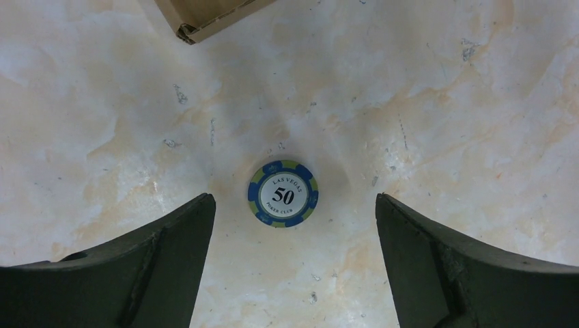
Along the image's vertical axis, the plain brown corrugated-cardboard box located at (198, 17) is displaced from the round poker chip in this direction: up.
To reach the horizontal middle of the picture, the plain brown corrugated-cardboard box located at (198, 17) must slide right.
